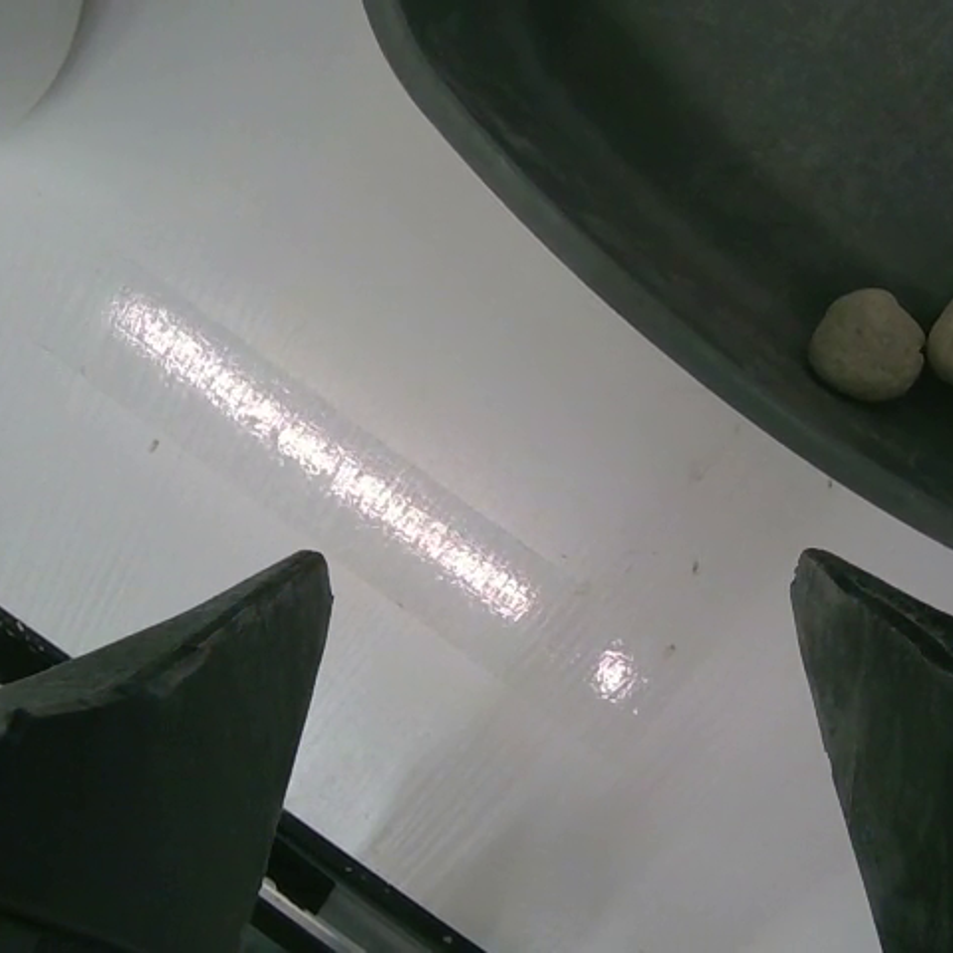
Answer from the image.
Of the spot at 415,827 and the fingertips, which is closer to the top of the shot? The fingertips.
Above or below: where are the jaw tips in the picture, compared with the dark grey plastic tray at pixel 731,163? Below.
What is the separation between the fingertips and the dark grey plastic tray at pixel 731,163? About 0.137 m.
